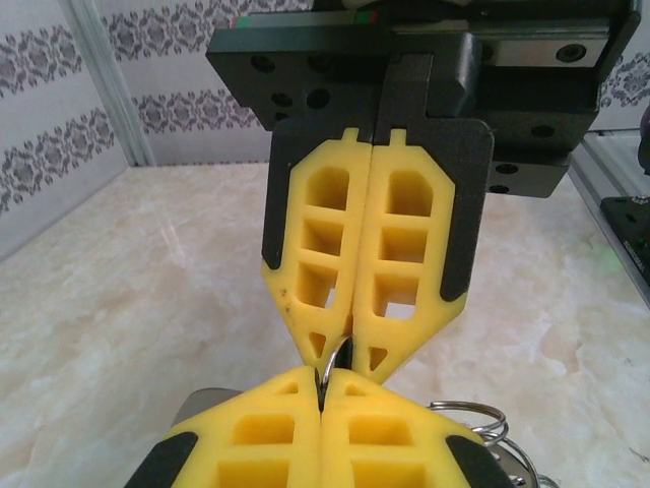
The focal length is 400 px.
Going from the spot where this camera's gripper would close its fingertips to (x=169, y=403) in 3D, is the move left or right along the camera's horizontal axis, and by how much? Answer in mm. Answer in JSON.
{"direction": "left", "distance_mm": 115}

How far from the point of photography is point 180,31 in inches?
25.53

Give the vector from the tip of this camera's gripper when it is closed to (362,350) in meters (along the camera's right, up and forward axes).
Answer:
(0.010, 0.010, 0.001)

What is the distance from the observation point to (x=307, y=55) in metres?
0.099

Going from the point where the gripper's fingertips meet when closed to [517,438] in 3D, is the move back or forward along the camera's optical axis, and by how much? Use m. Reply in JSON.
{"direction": "forward", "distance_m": 0.152}

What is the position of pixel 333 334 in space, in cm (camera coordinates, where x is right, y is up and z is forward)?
(0.4, -2.1, 9.7)

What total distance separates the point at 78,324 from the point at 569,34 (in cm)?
43.9

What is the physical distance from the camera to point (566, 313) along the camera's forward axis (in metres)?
0.321

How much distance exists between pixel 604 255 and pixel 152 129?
747 millimetres

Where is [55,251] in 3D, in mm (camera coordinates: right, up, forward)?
(-344, -6, 517)

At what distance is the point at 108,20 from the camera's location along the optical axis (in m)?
0.665

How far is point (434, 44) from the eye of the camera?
0.296 feet

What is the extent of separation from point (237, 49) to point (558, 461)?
0.895 ft

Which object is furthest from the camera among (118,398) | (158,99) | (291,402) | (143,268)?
(158,99)

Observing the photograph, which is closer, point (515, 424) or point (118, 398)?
point (515, 424)

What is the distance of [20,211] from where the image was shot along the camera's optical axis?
1.897ft

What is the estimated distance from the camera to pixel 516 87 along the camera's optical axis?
10.6 centimetres

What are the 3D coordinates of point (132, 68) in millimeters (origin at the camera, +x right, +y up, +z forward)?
(-331, 318, 705)

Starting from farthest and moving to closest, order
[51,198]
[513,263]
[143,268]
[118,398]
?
[51,198] → [143,268] → [513,263] → [118,398]

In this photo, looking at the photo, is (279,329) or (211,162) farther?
(211,162)

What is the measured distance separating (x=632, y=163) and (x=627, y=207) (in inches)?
5.28

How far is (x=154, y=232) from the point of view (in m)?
0.523

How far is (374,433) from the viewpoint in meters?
0.074

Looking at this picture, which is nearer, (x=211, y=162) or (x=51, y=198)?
(x=51, y=198)

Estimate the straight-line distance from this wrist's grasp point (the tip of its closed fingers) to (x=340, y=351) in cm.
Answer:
1.1

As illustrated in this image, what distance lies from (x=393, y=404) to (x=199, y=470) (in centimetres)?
3.6

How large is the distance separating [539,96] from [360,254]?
6.5 cm
